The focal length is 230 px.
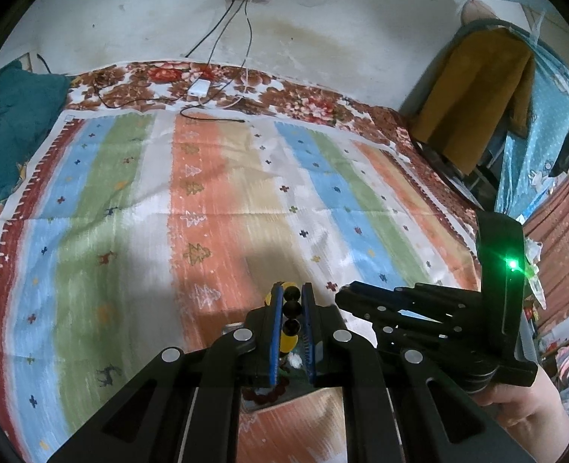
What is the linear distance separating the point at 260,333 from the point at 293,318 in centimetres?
3.4

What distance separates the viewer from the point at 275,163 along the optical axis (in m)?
0.55

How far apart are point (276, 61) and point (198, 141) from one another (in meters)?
0.67

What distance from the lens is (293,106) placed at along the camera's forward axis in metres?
0.83

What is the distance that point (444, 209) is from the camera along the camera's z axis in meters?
0.79

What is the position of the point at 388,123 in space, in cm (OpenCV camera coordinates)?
(55.7, -58.6, 106.4)

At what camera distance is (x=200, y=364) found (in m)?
0.07

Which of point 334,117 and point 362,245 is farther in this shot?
point 334,117

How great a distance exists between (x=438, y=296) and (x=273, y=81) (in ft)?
3.26

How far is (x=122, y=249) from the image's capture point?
27.6 cm

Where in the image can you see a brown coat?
(476, 96)

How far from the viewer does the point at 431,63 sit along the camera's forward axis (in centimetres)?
94.8

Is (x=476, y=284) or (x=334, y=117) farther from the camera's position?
(x=334, y=117)

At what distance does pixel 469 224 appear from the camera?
2.512 feet

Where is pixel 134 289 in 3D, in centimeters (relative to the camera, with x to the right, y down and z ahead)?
(-19.6, 7.4, 24.9)

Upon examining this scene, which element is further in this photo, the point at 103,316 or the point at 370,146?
the point at 370,146

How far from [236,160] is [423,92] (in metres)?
1.42

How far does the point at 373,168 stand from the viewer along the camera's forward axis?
75.4 cm
